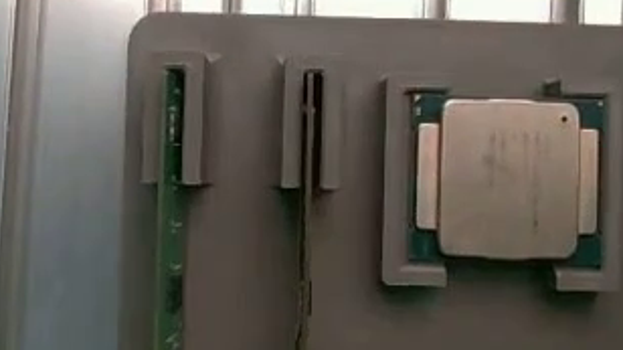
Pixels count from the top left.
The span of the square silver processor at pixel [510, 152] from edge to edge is 1.5 in.
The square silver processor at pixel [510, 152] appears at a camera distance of 8.4 in.
